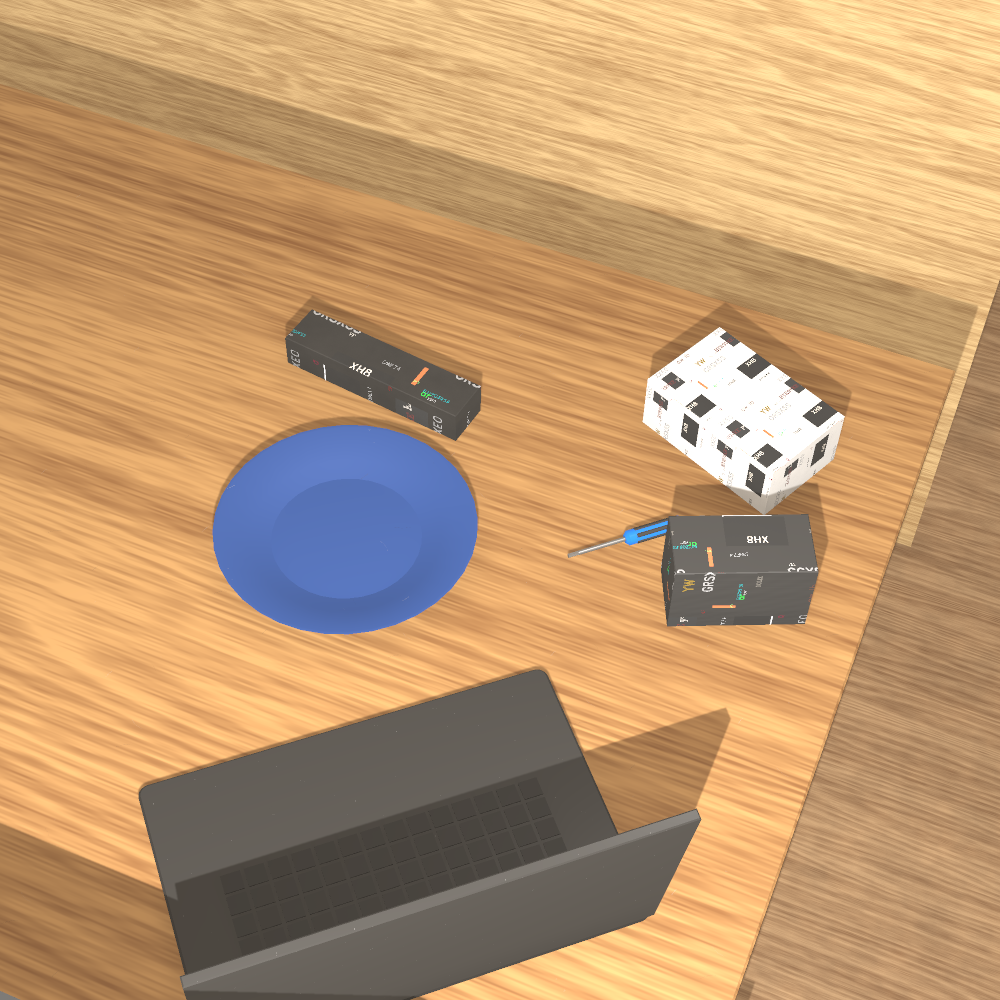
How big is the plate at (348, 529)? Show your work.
True size ≈ 23.5 cm
Edges: (213, 529), (476, 529)
Apparent size = 476 − 213 = 263 px
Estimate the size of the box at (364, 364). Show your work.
True size ≈ 19.9 cm
Edges: (292, 331), (475, 416)
Apparent size = √((475 − 292)² + (416 − 331)²) = 202 px
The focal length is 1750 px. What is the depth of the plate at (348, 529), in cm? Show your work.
Depth = focal length × true size ÷ apparent size = 1750 × 23.5 ÷ 263 = 156.4 cm
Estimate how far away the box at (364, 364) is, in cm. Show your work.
Depth = focal length × true size ÷ apparent size = 1750 × 19.9 ÷ 202 = 172.4 cm
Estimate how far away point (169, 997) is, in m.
1.310
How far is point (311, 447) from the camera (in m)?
1.626
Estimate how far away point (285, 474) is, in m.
1.612
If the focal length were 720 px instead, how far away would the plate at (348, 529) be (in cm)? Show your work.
Depth = focal length × true size ÷ apparent size = 720 × 23.5 ÷ 263 = 64.3 cm
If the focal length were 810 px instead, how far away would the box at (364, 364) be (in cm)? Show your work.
Depth = focal length × true size ÷ apparent size = 810 × 19.9 ÷ 202 = 79.8 cm
